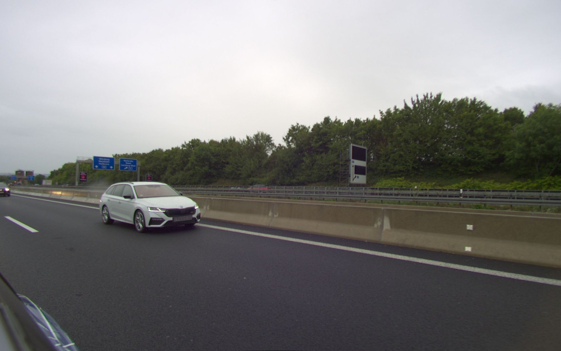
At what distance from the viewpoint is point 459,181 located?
38.7m

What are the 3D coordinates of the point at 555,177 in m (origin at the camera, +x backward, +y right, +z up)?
(-31.31, 29.98, -0.27)

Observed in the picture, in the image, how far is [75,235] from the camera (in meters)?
8.36

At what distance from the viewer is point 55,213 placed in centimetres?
1405

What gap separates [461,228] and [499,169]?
133ft

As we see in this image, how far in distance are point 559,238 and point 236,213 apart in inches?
322

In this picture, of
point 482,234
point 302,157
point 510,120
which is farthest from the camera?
point 302,157

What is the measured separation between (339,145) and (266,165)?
19.8 meters

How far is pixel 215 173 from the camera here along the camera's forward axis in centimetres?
7235

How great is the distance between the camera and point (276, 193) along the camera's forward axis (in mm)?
33406

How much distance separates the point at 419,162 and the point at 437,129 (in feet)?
16.8

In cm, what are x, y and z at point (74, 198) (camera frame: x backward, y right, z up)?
(-2271, -1574, -181)

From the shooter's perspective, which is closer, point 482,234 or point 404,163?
point 482,234

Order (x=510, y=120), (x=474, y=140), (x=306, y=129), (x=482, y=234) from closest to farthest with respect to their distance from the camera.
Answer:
(x=482, y=234) → (x=474, y=140) → (x=510, y=120) → (x=306, y=129)

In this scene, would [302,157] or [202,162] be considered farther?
[202,162]

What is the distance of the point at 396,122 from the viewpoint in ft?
151

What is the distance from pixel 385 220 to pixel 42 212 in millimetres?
16336

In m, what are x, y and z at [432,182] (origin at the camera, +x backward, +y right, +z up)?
(-40.87, 21.97, -1.05)

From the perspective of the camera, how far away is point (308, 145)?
189 ft

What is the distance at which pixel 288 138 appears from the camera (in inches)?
2392

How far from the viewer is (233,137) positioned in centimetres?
7700

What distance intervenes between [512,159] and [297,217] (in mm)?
36883

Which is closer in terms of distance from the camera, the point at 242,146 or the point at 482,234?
the point at 482,234
